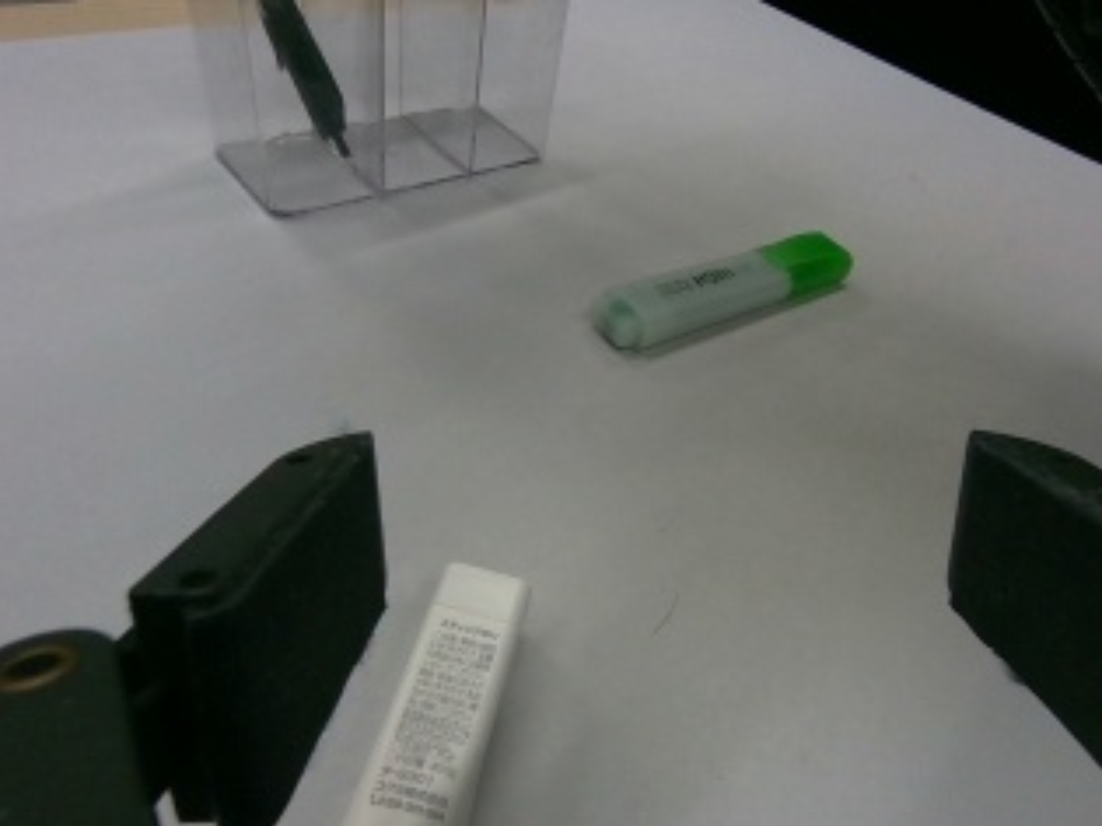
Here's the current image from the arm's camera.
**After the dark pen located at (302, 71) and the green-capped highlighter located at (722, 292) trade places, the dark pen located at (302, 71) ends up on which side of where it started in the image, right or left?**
Right

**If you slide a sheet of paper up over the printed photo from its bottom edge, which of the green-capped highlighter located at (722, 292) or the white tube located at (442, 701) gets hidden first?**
The white tube

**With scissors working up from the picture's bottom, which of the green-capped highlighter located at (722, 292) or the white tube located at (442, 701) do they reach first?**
The white tube

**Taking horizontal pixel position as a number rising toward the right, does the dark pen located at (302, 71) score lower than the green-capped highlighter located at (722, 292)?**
Yes

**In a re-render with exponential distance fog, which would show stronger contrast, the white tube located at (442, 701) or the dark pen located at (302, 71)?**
The white tube

